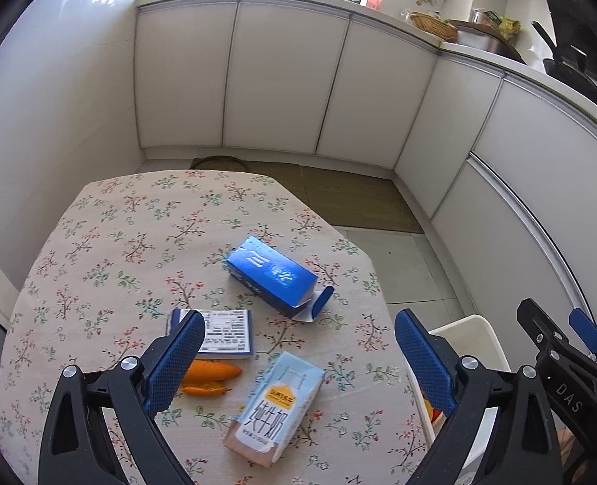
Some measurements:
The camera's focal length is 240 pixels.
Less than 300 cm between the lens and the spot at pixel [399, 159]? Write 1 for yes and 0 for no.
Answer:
1
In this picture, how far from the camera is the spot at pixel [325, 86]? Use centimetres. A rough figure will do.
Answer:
79 cm
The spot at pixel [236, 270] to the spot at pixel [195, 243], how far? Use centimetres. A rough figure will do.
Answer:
10 cm
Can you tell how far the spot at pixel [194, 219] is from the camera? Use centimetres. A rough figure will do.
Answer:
37 cm
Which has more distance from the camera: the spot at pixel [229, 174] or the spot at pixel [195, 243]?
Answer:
the spot at pixel [229, 174]
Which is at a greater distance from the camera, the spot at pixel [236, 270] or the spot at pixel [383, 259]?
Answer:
the spot at pixel [383, 259]
